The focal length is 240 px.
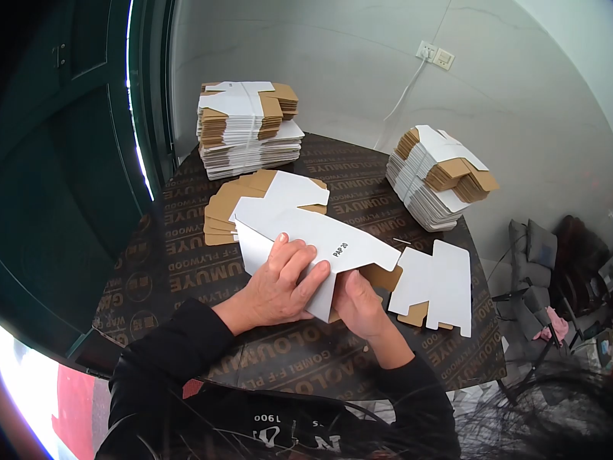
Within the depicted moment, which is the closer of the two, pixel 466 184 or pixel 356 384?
pixel 356 384

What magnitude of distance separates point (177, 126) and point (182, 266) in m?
1.08

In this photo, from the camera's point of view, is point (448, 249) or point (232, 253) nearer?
point (232, 253)

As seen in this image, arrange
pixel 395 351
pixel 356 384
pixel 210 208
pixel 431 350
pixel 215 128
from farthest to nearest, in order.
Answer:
pixel 210 208, pixel 215 128, pixel 431 350, pixel 356 384, pixel 395 351

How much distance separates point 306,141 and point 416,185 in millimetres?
396

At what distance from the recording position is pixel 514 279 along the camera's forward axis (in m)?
1.09

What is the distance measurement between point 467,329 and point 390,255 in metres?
0.30

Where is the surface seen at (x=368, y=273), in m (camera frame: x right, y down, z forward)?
(0.091, 0.065, 0.339)

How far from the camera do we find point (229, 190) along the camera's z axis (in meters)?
0.53

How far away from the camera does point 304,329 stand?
0.38 m

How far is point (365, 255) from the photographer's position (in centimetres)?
28.4

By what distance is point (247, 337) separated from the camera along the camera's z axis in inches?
14.18

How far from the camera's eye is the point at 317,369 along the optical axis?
13.33 inches

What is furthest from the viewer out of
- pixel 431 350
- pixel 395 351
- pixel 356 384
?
pixel 431 350

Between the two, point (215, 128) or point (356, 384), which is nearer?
point (356, 384)

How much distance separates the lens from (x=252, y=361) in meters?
0.33

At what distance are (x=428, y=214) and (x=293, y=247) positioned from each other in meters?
0.44

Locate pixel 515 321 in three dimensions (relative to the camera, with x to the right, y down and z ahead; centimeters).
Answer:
(133.5, 60.8, 99.0)

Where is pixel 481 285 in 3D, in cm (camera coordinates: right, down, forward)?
(47.5, 15.4, 50.1)

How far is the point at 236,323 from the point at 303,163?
50.3 cm

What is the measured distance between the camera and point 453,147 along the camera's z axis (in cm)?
52.1

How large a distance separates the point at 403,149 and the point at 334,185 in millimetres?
220

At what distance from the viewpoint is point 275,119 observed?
1.598 feet
